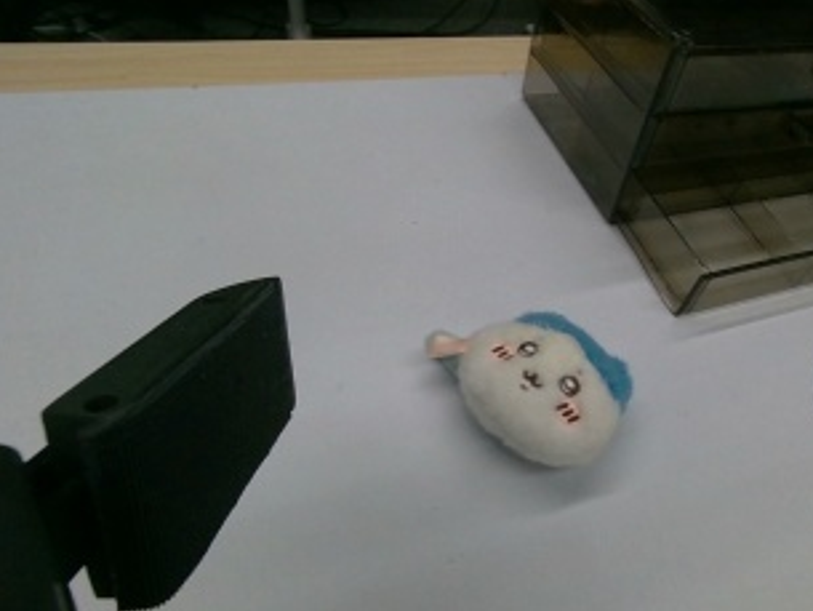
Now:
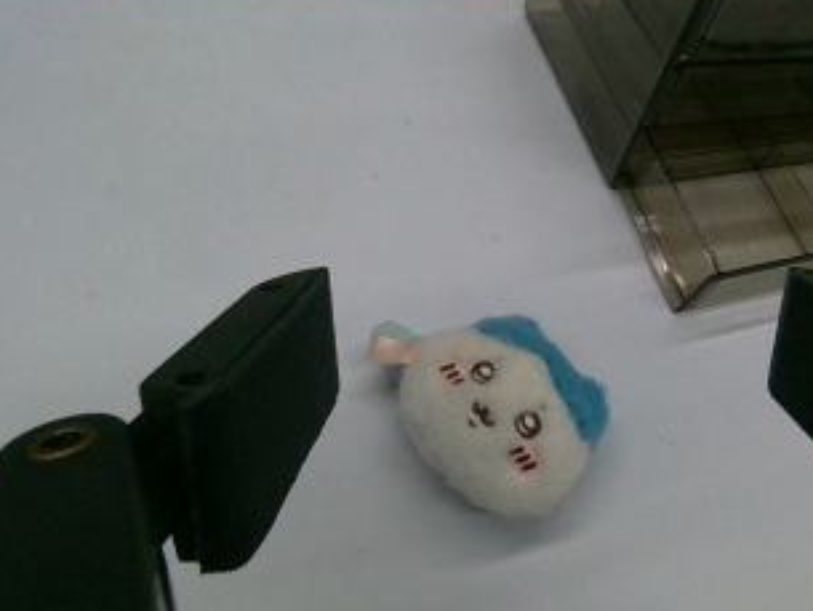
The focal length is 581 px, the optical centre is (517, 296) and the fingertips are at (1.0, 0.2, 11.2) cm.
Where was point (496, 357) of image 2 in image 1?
[538, 337]
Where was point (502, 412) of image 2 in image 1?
[547, 376]
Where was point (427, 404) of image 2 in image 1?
[485, 376]
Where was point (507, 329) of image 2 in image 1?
[544, 318]
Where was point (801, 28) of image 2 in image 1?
[746, 84]
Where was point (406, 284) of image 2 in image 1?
[449, 301]
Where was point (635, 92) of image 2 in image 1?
[624, 142]
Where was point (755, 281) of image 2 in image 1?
[740, 285]
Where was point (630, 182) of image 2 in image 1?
[625, 218]
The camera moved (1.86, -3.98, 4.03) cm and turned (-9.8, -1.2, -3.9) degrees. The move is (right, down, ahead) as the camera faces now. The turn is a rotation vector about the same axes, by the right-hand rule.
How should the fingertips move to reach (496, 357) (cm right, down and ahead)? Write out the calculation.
In image 1: (538, 337)
Lens distortion: small
Corrected for the turn = (538, 337) rotated by (9.8, 1.2, 3.9) degrees = (551, 239)
Disparity in y = 239 - 357 = -118 px
Pixels from centre = 239 - 296 = -57 px
Depth = (focal length * move down - pixels from centre * move ahead) / disparity = (581 * (-3.98) - (-57) * 4.03) / (-118) = (-2312.38 - (-229.71)) / (-118) = -2082.67 / (-118) = 17.6 cm
Right of the camera = (x - centre x) * depth / focal length = (496 - 517) * 17.6 / 581 = -0.6 cm
Down from the camera = (y - centre y) * depth / focal length = (357 - 296) * 17.6 / 581 = 1.8 cm
Offset = (right, down, depth) - fingertips = (-0.6, 1.8, 17.6) - (1.0, 0.2, 11.2) = (-1.6, 1.6, 6.4) cm
Would the fingertips close on that exact spot? no
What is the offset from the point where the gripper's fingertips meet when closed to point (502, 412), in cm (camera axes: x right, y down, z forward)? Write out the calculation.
In image 1: (547, 376)
Lens distortion: small
Corrected for the turn = (547, 376) rotated by (9.8, 1.2, 3.9) degrees = (557, 278)
Disparity in y = 278 - 412 = -134 px
Pixels from centre = 278 - 296 = -18 px
Depth = (focal length * move down - pixels from centre * move ahead) / disparity = (581 * (-3.98) - (-18) * 4.03) / (-134) = (-2312.38 - (-72.54)) / (-134) = -2239.84 / (-134) = 16.7 cm
Right of the camera = (x - centre x) * depth / focal length = (502 - 517) * 16.7 / 581 = -0.4 cm
Down from the camera = (y - centre y) * depth / focal length = (412 - 296) * 16.7 / 581 = 3.3 cm
Offset = (right, down, depth) - fingertips = (-0.4, 3.3, 16.7) - (1.0, 0.2, 11.2) = (-1.4, 3.1, 5.5) cm
Would the fingertips close on that exact spot? no
